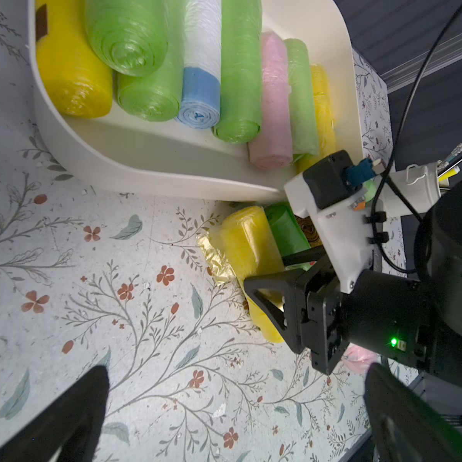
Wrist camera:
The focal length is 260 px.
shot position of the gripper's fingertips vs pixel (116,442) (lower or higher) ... Higher.
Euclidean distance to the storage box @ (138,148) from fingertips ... 19 centimeters.
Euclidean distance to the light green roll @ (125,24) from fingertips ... 18 centimeters.
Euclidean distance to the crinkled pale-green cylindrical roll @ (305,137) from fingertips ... 28 centimeters.
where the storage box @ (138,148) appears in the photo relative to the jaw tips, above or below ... Above.
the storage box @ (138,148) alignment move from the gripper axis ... 8 centimeters left; 5 centimeters up.
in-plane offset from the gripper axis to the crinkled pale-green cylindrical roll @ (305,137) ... 9 centimeters right; 4 centimeters up.
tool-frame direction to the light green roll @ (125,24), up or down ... Up.
